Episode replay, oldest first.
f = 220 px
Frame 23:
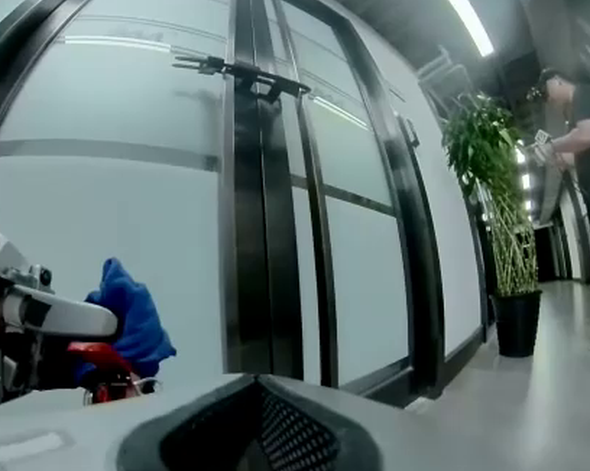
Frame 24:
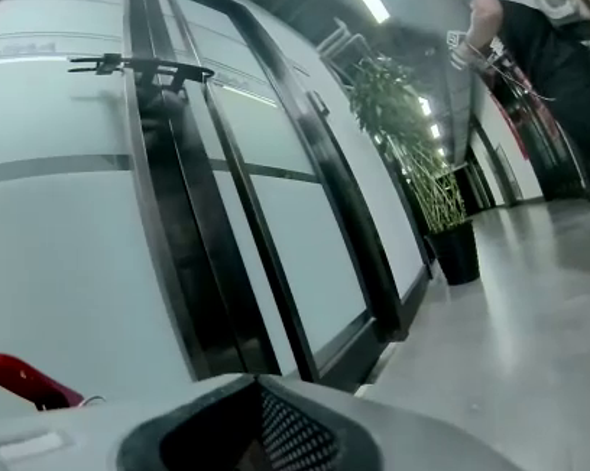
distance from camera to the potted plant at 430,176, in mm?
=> 1490 millimetres from the camera.
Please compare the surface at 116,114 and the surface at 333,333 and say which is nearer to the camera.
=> The surface at 116,114, by the look of it.
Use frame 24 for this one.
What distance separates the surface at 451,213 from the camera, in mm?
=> The depth is 1462 millimetres.
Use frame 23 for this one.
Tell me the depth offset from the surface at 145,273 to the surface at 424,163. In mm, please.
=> Estimated 931 millimetres.
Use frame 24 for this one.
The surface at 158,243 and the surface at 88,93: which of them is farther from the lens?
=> That would be the surface at 88,93.
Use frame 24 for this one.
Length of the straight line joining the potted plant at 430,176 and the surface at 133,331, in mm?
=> ~1836 millimetres
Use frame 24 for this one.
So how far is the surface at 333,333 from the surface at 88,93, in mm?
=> Around 1054 millimetres, point to point.
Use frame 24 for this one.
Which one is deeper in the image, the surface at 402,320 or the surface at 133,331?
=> The surface at 402,320, it's more distant.
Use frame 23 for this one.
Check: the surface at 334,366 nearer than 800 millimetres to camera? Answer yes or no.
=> Yes.
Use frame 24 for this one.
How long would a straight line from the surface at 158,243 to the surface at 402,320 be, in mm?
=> Roughly 1120 millimetres.
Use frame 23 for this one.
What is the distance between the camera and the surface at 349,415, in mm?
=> About 68 millimetres.
